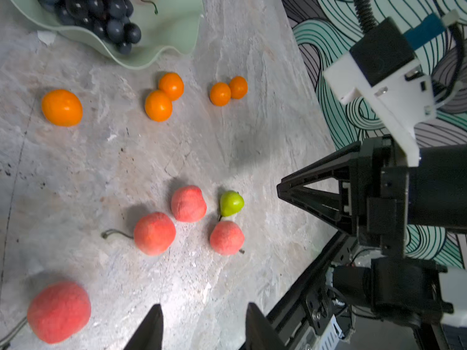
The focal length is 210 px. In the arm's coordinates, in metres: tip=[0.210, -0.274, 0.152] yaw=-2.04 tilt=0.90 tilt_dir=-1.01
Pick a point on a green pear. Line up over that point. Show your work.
Green pear: pixel (232, 201)
Going straight down, the gripper lands at: (123, 281)
Gap right in the picture ≈ 0.124 m
Gap up in the picture ≈ 0.087 m
Picture right, in the arm's axes = (cos(yaw), sin(yaw)) = (cos(-2.04), sin(-2.04)) = (-0.452, -0.892)
Picture up, in the arm's axes = (-sin(yaw), cos(yaw)) = (0.892, -0.452)
Move = gap right * picture right + gap up * picture up = 0.124 * (-0.452, -0.892) + 0.087 * (0.892, -0.452) = (0.022, -0.150) m
Goal = tip + move = (0.210, -0.274) + (0.022, -0.150) = (0.232, -0.424) m
Length of the move = sqrt(0.022^2 + (-0.150)^2) = 0.152 m
Lined up before moving (within 0.02 m)? 0.152 >= 0.02, so no
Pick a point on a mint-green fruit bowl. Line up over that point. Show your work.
Mint-green fruit bowl: pixel (170, 29)
Going straight down, the gripper lands at: (123, 281)
Gap right in the picture ≈ 0.019 m
Gap up in the picture ≈ 0.278 m
Picture right, in the arm's axes = (cos(yaw), sin(yaw)) = (cos(-2.04), sin(-2.04)) = (-0.452, -0.892)
Picture up, in the arm's axes = (-sin(yaw), cos(yaw)) = (0.892, -0.452)
Move = gap right * picture right + gap up * picture up = 0.019 * (-0.452, -0.892) + 0.278 * (0.892, -0.452) = (0.239, -0.143) m
Goal = tip + move = (0.210, -0.274) + (0.239, -0.143) = (0.449, -0.417) m
Length of the move = sqrt(0.239^2 + (-0.143)^2) = 0.279 m
Lined up before moving (within 0.02 m)? 0.279 >= 0.02, so no
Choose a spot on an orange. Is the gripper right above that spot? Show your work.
Orange: pixel (61, 105)
Going straight down, the gripper lands at: (123, 281)
Gap right in the picture ≈ -0.074 m
Gap up in the picture ≈ 0.143 m
Picture right, in the arm's axes = (cos(yaw), sin(yaw)) = (cos(-2.04), sin(-2.04)) = (-0.452, -0.892)
Picture up, in the arm's axes = (-sin(yaw), cos(yaw)) = (0.892, -0.452)
Move = gap right * picture right + gap up * picture up = -0.074 * (-0.452, -0.892) + 0.143 * (0.892, -0.452) = (0.161, 0.001) m
Goal = tip + move = (0.210, -0.274) + (0.161, 0.001) = (0.371, -0.273) m
Length of the move = sqrt(0.161^2 + 0.001^2) = 0.161 m
Lined up (within 0.02 m)? 0.161 >= 0.02, so no
